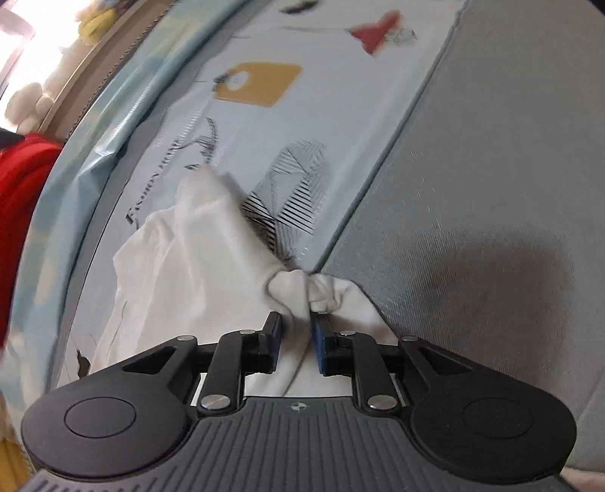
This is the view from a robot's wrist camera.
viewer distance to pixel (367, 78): 19.0 centimeters
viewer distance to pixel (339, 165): 18.1 centimeters
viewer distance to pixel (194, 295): 17.4 centimeters
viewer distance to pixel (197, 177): 18.6 centimeters
